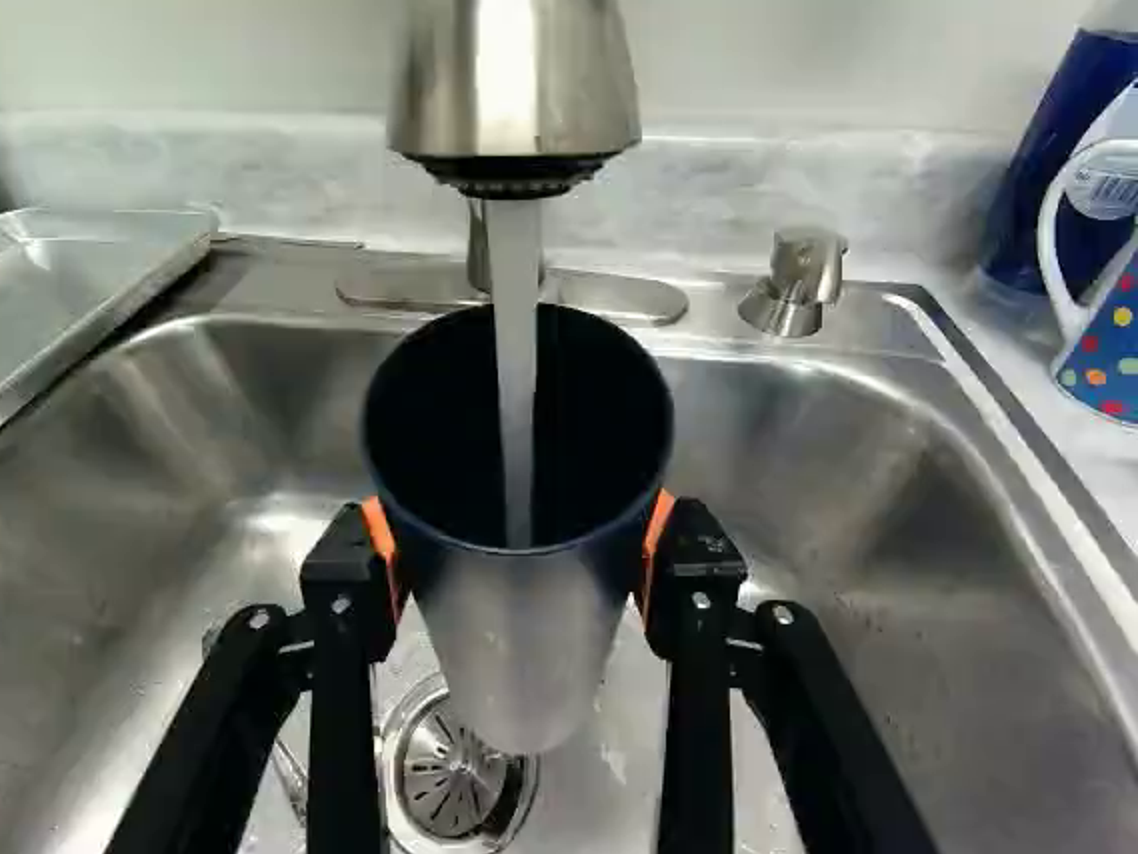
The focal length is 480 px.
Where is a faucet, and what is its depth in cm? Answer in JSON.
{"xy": [785, 305], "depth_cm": 31.9}
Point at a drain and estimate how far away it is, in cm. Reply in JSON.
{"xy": [461, 797], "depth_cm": 32.1}
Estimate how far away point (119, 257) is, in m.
0.408
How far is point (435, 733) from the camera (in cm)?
34.7
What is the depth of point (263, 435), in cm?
40.8
